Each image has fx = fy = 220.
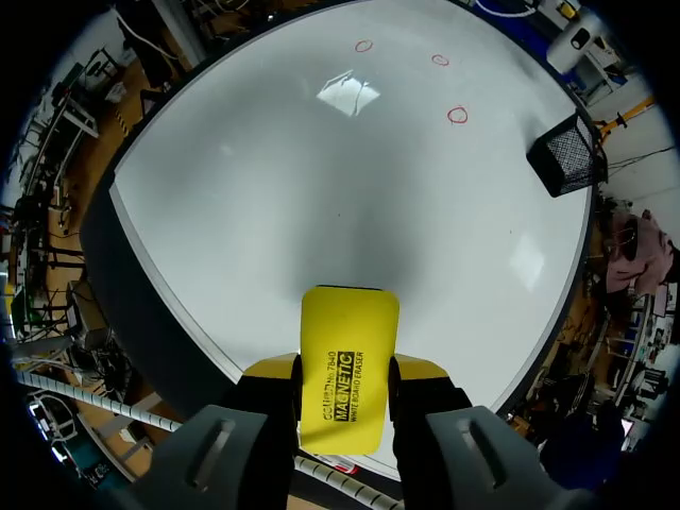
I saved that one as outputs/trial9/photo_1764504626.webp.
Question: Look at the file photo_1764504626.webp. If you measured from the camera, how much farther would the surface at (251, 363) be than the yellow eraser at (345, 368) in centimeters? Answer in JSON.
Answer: {"answer_cm": 7.6}

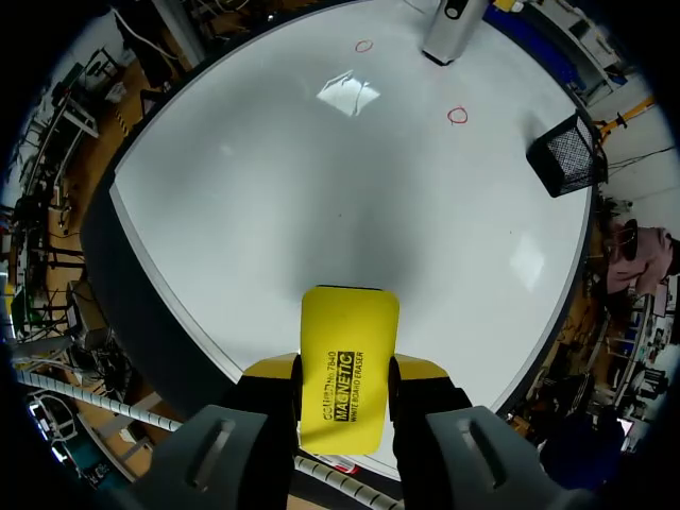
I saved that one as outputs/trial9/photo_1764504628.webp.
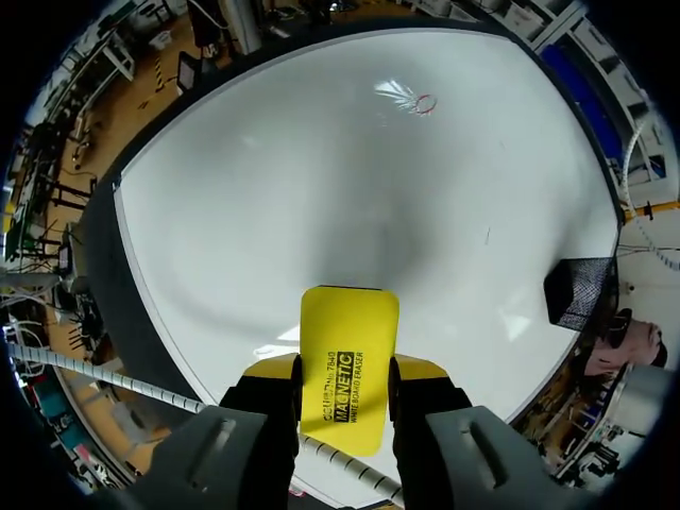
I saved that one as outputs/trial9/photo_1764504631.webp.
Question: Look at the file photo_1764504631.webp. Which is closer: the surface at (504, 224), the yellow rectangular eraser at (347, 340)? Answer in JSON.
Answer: {"answer": "yellow rectangular eraser at (347, 340)"}

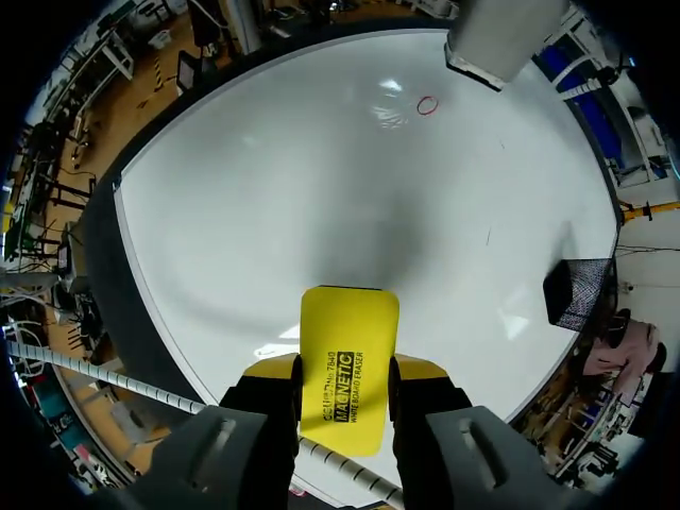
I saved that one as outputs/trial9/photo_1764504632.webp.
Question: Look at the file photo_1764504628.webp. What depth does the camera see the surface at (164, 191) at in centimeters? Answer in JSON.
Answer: {"answer_cm": 17.5}

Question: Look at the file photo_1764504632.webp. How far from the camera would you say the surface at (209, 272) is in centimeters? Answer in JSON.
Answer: {"answer_cm": 17.7}

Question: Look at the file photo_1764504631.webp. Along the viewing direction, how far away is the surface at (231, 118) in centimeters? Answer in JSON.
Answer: {"answer_cm": 18.0}

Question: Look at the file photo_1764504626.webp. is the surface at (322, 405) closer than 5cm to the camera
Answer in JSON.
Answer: {"answer": false}

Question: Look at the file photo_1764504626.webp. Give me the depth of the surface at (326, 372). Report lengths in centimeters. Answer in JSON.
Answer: {"answer_cm": 9.3}

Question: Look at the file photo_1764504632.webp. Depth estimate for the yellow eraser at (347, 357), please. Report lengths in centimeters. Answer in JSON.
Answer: {"answer_cm": 10.4}

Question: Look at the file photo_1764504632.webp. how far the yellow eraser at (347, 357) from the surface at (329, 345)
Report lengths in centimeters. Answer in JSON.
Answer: {"answer_cm": 1.1}

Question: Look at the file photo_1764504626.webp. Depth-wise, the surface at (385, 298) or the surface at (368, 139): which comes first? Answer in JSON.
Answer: {"answer": "surface at (385, 298)"}

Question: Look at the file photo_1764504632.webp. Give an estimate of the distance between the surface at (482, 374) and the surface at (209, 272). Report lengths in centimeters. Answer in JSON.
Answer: {"answer_cm": 30.3}

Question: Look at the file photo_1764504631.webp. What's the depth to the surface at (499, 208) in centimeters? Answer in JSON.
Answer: {"answer_cm": 19.7}

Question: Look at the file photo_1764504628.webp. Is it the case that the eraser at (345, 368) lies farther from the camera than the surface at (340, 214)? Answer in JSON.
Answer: {"answer": false}

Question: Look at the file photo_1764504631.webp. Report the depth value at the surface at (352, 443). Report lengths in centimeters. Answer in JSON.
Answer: {"answer_cm": 8.9}

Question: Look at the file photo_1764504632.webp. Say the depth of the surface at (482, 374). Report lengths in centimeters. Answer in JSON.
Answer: {"answer_cm": 19.4}

